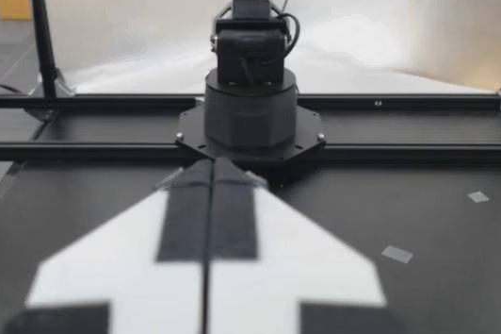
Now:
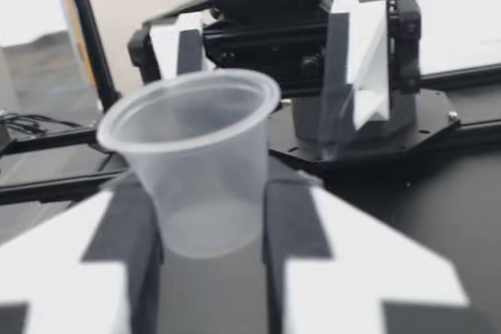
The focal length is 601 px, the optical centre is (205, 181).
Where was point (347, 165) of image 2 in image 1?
[241, 164]
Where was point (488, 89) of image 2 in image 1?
[352, 113]
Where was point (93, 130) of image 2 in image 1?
[32, 98]
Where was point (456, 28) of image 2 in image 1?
[340, 51]
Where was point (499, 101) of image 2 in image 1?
[357, 125]
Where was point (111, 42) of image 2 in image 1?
[56, 25]
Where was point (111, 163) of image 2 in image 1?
[46, 132]
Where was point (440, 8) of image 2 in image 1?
[330, 34]
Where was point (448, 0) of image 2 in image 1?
[337, 28]
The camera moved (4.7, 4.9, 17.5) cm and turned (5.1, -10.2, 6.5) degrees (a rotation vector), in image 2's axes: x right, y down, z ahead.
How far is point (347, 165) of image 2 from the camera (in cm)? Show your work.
Match in image 1: (241, 164)
Lens distortion: small
Without the rotation = (241, 164) rotated by (-5.1, 10.2, -6.5) degrees = (351, 208)
Disparity in y = 208 - 165 = 43 px
Pixels from centre = 208 - 181 = 27 px
Depth = (focal length * move down - pixels from centre * move ahead) / disparity = (601 * 4.9 - 27 * 17.5) / 43 = (2944.9 - 472.5) / 43 = 2472.4 / 43 = 57.5 cm
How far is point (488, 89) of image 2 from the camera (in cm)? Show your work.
Match in image 1: (352, 113)
Lens distortion: small
Without the rotation = (352, 113) rotated by (-5.1, 10.2, -6.5) degrees = (464, 141)
Disparity in y = 141 - 89 = 52 px
Pixels from centre = 141 - 181 = -40 px
Depth = (focal length * move down - pixels from centre * move ahead) / disparity = (601 * 4.9 - (-40) * 17.5) / 52 = (2944.9 - (-700)) / 52 = 3644.9 / 52 = 70.1 cm
